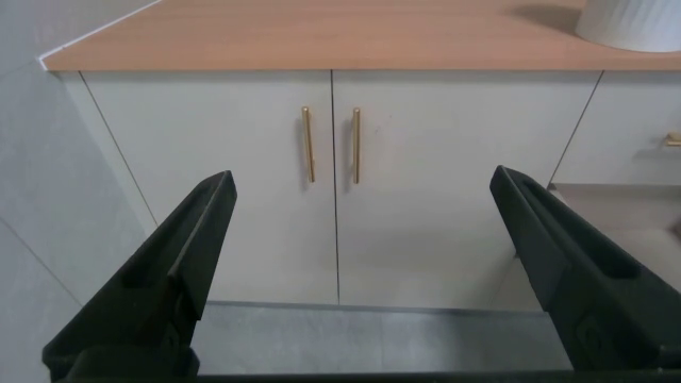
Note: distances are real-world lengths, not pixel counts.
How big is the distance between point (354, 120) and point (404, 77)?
0.098 m

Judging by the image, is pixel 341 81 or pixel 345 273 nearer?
pixel 341 81

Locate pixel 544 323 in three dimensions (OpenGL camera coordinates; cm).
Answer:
(58.3, -36.1, -97.6)

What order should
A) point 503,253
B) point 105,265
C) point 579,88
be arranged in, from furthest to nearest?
point 503,253
point 105,265
point 579,88

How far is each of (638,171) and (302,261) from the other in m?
0.687

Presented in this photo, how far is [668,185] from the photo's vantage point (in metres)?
0.631

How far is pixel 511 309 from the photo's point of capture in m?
0.912

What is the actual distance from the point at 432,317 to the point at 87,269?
0.852 meters

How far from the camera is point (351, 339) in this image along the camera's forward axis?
0.966 m

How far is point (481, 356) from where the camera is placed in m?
0.924

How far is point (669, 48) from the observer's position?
1.593 ft

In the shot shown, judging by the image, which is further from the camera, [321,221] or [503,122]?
[321,221]

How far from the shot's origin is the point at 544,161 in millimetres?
603

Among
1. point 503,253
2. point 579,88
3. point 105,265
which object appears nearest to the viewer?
point 579,88

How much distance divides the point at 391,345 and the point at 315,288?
0.899 feet

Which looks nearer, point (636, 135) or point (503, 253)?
point (636, 135)

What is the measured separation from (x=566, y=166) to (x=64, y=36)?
0.880 m

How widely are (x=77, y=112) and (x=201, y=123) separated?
0.213 metres

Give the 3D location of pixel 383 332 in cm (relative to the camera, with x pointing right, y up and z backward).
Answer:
(12.6, -38.3, -97.9)

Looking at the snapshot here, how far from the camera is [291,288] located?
89.4 cm

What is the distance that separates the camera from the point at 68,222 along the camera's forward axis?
1.897ft

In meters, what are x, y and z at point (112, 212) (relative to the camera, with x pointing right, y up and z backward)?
(-0.444, -0.030, -0.673)

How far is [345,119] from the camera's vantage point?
568mm
